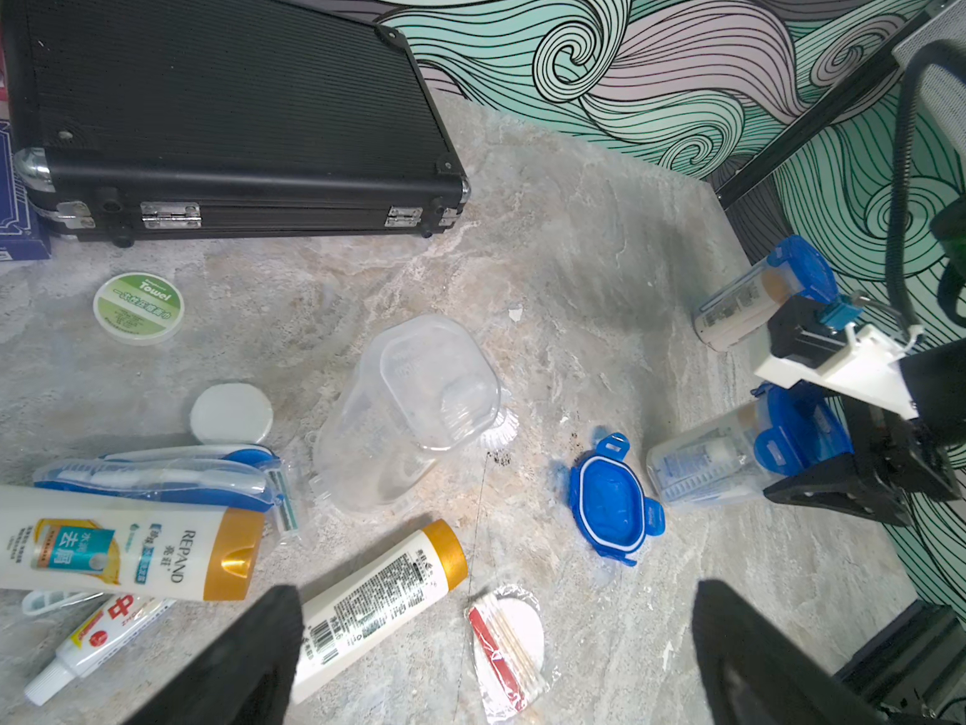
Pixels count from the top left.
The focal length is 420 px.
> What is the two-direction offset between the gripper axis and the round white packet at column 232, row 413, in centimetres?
To line the gripper up with the round white packet at column 232, row 413 in its own frame, it should move 17.3 cm to the left and 6.8 cm down.
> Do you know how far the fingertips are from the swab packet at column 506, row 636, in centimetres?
It measures 25.2 cm.
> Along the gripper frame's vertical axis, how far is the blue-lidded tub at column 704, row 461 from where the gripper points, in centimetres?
For the arm to point straight at the blue-lidded tub at column 704, row 461, its up/down shift in the tool frame is 16.4 cm down.
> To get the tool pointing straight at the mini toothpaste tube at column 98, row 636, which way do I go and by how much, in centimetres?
I'd say 19.5 cm to the left and 11.9 cm down.
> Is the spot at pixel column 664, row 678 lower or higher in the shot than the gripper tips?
The spot at pixel column 664, row 678 is lower in the shot.
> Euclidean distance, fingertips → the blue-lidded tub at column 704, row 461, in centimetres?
34.6 cm, roughly.
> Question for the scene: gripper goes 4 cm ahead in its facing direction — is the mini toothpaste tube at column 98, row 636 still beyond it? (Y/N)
Y
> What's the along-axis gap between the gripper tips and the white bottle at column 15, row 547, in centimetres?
Approximately 7.1 cm.
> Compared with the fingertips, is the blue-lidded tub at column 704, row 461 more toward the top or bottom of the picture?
The blue-lidded tub at column 704, row 461 is nearer the top of the picture than the fingertips.
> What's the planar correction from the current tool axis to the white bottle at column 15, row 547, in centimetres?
The sideways and vertical offset from the gripper's axis to the white bottle at column 15, row 547 is 21.8 cm to the left and 6.9 cm down.
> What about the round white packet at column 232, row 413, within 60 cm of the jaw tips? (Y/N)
Y
